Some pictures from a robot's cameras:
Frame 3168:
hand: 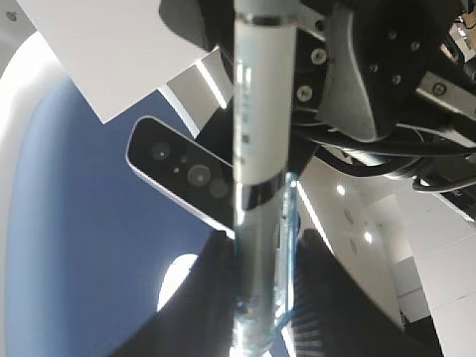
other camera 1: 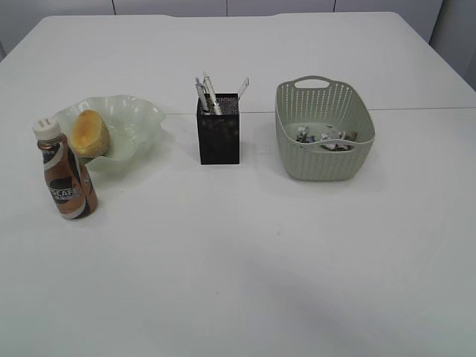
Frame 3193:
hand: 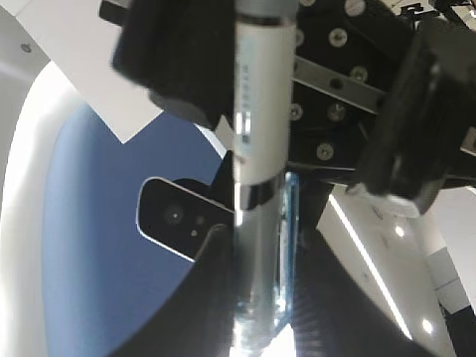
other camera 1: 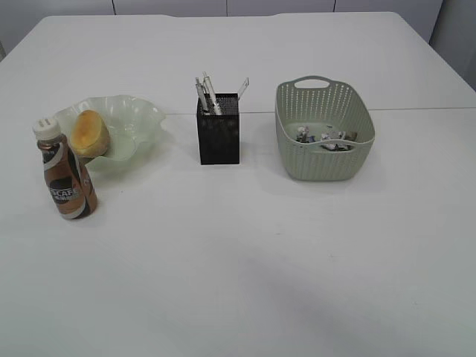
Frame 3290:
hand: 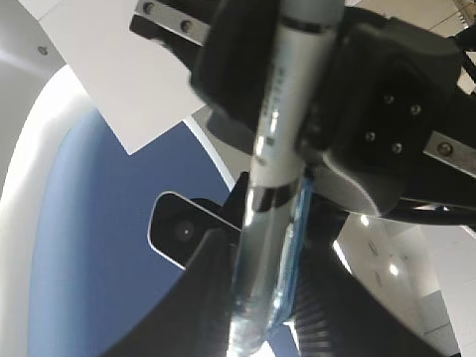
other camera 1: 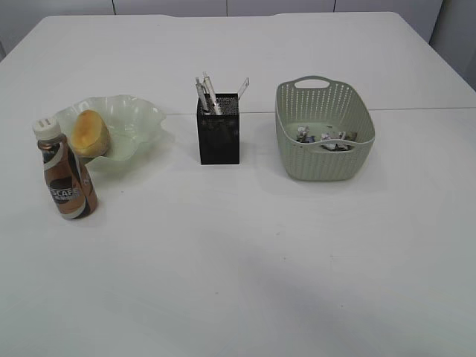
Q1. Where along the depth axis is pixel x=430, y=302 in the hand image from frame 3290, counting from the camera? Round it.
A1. 6.3 m

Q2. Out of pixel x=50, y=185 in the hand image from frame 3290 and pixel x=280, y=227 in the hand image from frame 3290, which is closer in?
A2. pixel x=280, y=227 in the hand image from frame 3290

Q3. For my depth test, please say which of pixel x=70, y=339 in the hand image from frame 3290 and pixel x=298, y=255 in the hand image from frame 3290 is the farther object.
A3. pixel x=70, y=339 in the hand image from frame 3290

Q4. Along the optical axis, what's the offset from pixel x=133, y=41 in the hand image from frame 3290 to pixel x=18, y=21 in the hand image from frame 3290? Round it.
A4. 1.8 m

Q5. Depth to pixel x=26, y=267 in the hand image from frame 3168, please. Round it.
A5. 2.0 m

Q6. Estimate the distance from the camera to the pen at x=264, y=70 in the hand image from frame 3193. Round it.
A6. 0.1 m

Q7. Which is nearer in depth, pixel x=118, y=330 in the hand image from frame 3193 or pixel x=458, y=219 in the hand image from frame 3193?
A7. pixel x=118, y=330 in the hand image from frame 3193

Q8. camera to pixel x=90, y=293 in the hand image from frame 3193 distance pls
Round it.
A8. 2.1 m

